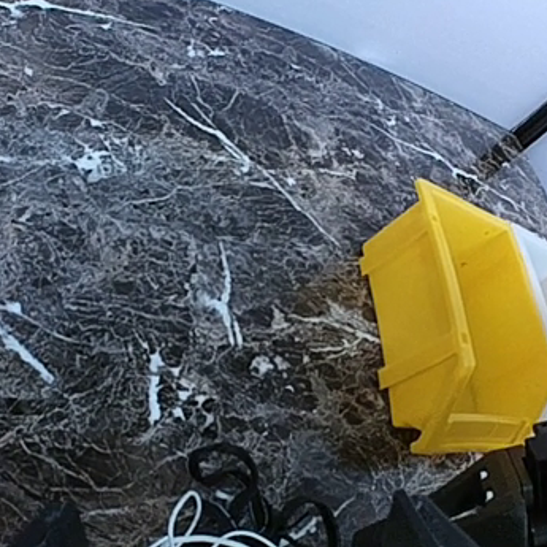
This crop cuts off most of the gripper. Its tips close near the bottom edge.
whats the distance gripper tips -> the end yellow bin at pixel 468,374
240mm away.
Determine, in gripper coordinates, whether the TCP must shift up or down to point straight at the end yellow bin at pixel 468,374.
Move down.
